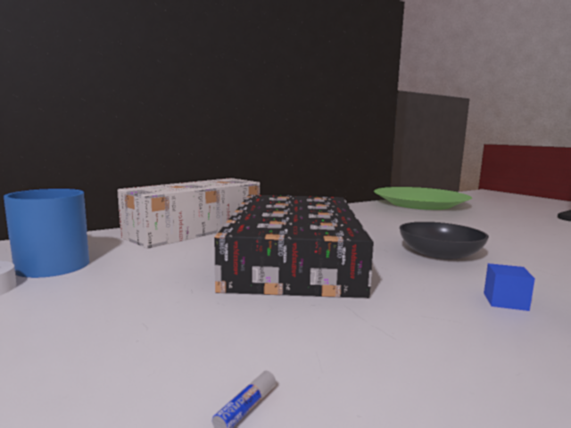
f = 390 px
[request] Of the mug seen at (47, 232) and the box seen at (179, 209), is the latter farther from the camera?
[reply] Yes
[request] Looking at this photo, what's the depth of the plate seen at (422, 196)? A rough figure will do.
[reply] 900 millimetres
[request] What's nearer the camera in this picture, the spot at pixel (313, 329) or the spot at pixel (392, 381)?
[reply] The spot at pixel (392, 381)
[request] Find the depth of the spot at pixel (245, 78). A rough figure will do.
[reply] 1030 millimetres
